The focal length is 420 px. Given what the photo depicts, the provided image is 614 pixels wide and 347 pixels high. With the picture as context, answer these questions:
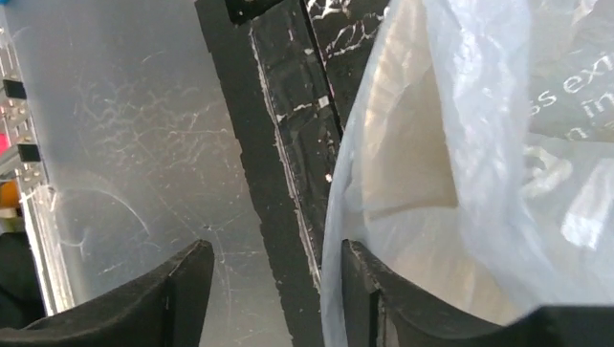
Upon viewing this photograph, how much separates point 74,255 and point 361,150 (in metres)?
0.630

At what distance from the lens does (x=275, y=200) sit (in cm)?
44.3

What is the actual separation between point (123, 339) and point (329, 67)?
36.9cm

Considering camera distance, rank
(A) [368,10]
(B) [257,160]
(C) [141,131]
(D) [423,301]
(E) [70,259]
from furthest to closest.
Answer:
(E) [70,259], (C) [141,131], (B) [257,160], (A) [368,10], (D) [423,301]

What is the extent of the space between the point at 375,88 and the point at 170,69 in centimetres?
43.6

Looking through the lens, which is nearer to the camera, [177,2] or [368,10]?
[368,10]

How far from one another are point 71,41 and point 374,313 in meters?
0.665

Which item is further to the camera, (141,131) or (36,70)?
(36,70)

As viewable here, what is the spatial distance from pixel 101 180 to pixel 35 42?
261mm

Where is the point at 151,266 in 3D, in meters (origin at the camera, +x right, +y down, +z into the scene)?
(-0.207, 0.124, 0.539)

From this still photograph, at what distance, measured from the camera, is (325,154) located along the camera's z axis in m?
0.417

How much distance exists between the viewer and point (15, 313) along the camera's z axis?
2.587ft

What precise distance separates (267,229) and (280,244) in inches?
0.88

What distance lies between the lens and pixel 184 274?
11.3 centimetres

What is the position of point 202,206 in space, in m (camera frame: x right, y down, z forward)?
(-0.126, 0.041, 0.493)

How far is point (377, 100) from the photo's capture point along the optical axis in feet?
0.431

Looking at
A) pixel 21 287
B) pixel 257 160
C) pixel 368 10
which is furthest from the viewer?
pixel 21 287

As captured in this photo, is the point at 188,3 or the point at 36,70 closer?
the point at 188,3

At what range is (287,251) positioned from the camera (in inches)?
17.25

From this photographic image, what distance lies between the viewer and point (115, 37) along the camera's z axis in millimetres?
557

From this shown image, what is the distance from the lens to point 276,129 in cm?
44.0

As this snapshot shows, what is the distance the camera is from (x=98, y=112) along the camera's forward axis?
58.0 centimetres

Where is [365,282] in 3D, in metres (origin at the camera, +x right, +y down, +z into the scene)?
(0.015, 0.027, 0.103)
